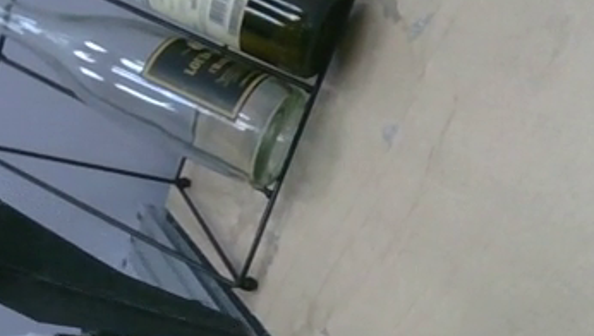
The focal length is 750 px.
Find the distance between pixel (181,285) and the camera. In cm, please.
Around 72.1 centimetres.
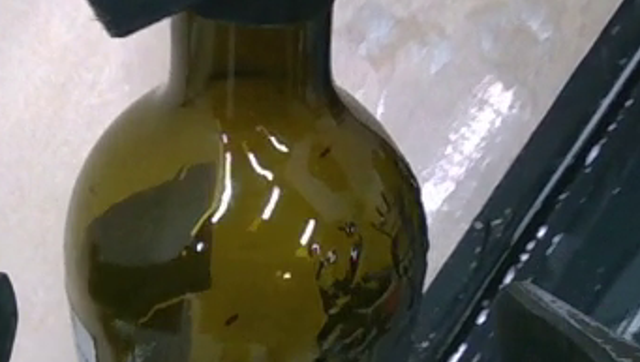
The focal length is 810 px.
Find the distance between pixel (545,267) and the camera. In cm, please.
Around 37.2 centimetres.
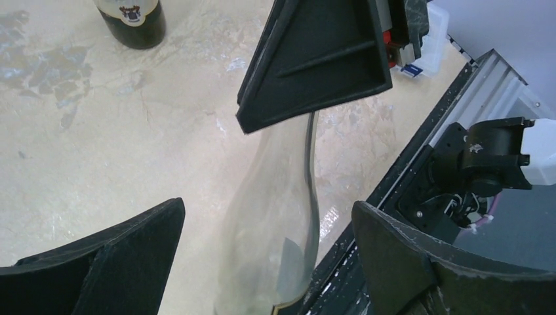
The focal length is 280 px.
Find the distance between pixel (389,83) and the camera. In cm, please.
Around 13.5 centimetres.
